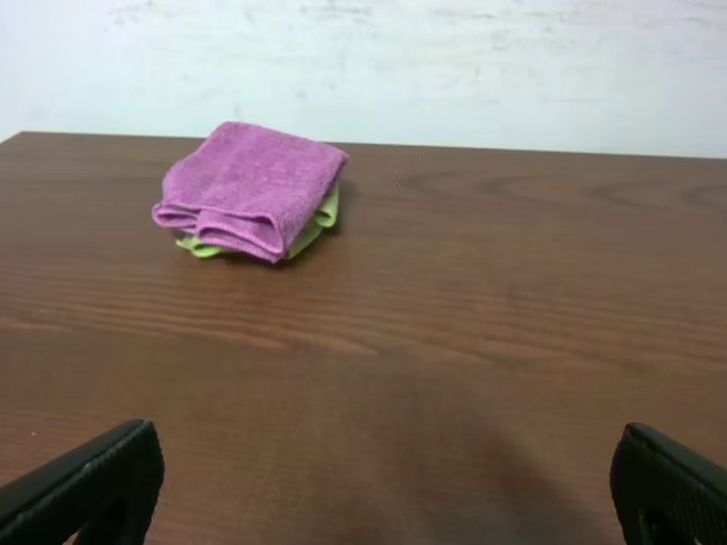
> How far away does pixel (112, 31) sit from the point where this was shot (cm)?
Pixel (112, 31) sits about 60.4 centimeters away.
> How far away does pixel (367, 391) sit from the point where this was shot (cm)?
Pixel (367, 391) sits about 30.3 centimeters away.
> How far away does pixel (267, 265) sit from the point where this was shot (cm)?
Pixel (267, 265) sits about 41.0 centimeters away.
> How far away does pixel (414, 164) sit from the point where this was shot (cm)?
Pixel (414, 164) sits about 55.7 centimeters away.
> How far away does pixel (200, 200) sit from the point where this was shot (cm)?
Pixel (200, 200) sits about 38.3 centimeters away.
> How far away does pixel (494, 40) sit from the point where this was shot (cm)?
Pixel (494, 40) sits about 54.4 centimeters away.
